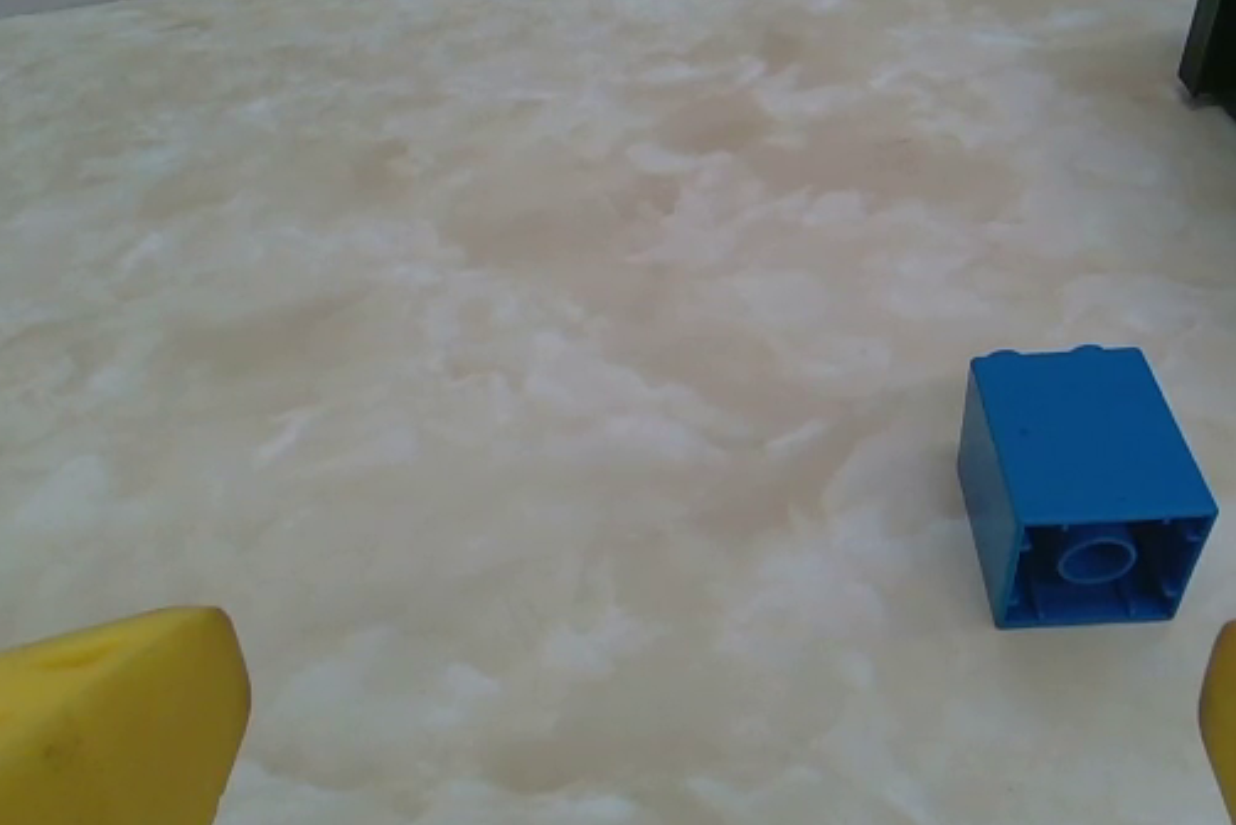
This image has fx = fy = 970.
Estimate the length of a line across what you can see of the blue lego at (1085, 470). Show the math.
Real span ≈ 4.9 cm
Edge pixels: (1079, 348), (1094, 621)
Apparent span = √((1094 - 1079)² + (621 - 348)²) = 273 px
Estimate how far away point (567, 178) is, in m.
0.298
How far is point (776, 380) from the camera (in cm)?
22.5
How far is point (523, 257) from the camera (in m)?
0.270
